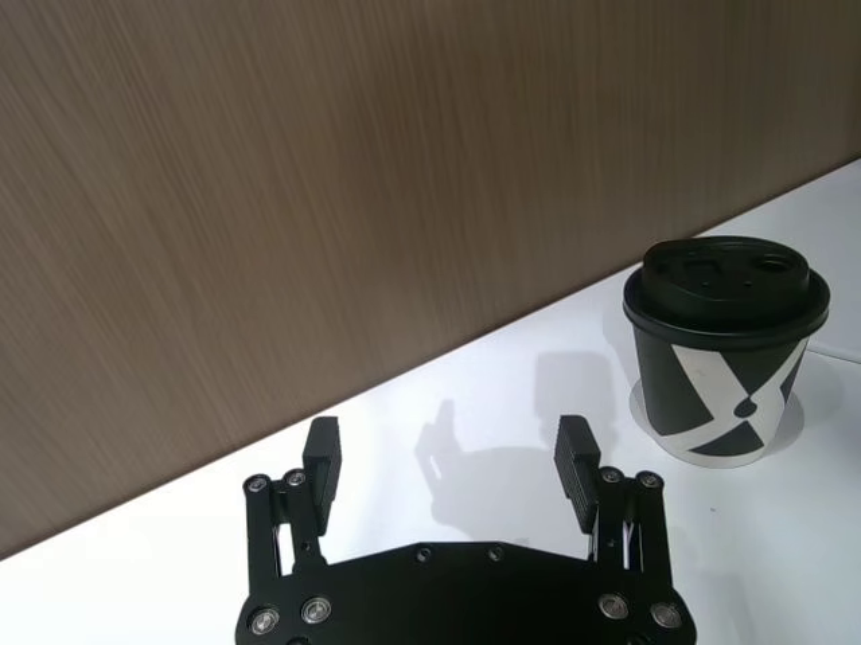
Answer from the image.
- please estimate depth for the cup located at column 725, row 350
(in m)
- It's 0.226 meters away.
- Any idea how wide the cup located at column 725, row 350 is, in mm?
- Looks like 85 millimeters.
